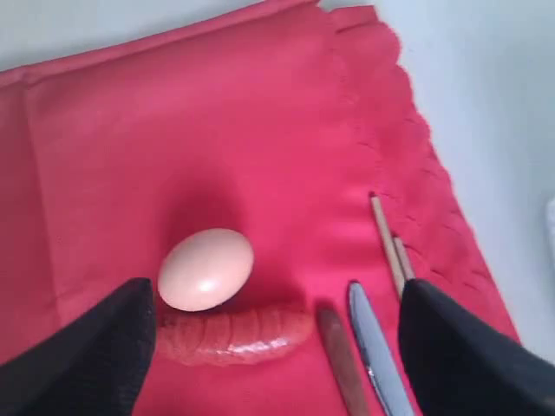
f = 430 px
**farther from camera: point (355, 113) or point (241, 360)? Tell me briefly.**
It would be point (355, 113).

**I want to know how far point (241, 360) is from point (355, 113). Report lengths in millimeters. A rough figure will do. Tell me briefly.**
My estimate is 176 millimeters.

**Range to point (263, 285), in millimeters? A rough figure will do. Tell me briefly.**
It's 267 millimeters away.

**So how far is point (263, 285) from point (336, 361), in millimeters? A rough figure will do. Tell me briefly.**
I get 61 millimeters.

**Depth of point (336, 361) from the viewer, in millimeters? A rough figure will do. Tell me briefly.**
250 millimeters from the camera.

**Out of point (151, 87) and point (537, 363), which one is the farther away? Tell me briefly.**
Point (151, 87) is the farther one.

